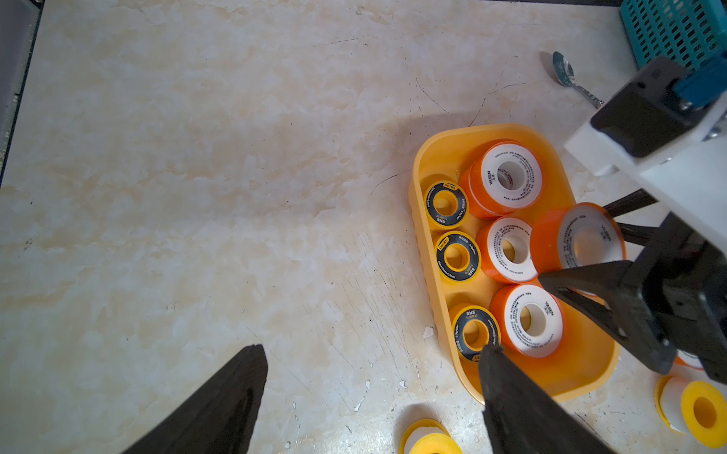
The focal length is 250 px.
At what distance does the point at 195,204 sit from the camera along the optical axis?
27.9 centimetres

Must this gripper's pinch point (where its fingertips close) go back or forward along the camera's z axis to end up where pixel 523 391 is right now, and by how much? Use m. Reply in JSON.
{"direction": "back", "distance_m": 0.025}

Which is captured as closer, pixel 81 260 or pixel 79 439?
pixel 79 439

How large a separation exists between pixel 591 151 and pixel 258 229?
28.4cm

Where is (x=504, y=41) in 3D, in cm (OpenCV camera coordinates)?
(20.5, -24.6, 37.6)

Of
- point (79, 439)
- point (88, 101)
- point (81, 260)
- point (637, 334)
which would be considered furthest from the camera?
point (88, 101)

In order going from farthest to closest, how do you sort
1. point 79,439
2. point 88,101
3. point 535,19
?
point 535,19 → point 88,101 → point 79,439

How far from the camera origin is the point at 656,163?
0.12 meters

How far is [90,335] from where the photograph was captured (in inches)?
9.55

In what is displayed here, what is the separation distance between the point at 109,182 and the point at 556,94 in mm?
572

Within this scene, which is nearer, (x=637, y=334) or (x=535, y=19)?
(x=637, y=334)

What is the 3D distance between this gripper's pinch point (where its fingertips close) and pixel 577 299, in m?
0.18

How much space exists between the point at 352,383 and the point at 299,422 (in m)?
0.06

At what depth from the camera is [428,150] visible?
0.844 ft

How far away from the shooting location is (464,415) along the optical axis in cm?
25.9

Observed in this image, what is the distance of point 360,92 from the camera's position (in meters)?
0.33

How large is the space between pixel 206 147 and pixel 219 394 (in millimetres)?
294

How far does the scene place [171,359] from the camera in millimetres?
245

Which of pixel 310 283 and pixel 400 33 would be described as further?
pixel 400 33

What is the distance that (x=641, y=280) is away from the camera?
0.428 feet

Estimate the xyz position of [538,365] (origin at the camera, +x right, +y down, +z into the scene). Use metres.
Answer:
(0.168, 0.134, 0.248)

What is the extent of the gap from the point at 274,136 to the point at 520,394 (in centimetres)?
31.3

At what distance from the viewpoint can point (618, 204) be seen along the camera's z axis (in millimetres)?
201

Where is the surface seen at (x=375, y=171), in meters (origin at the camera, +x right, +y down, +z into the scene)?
(0.012, -0.054, 0.309)

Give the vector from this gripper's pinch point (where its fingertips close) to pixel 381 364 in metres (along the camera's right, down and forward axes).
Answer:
(0.016, 0.090, 0.167)

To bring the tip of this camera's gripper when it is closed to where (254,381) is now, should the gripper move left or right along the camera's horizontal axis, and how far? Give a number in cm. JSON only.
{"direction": "left", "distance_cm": 4.0}

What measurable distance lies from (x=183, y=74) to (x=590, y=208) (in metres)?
0.44
